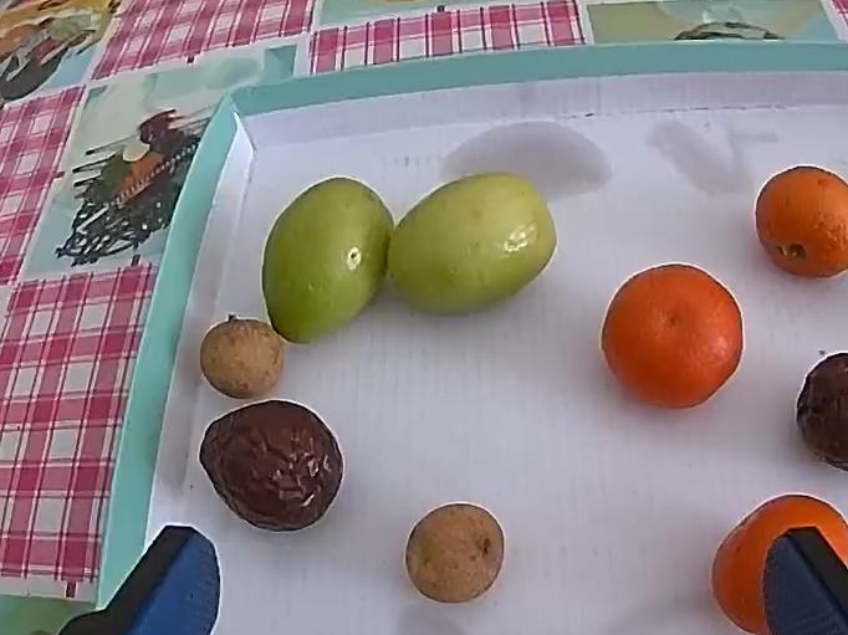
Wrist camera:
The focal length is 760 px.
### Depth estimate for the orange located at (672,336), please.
Approximately 0.194 m

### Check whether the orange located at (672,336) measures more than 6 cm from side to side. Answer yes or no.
No

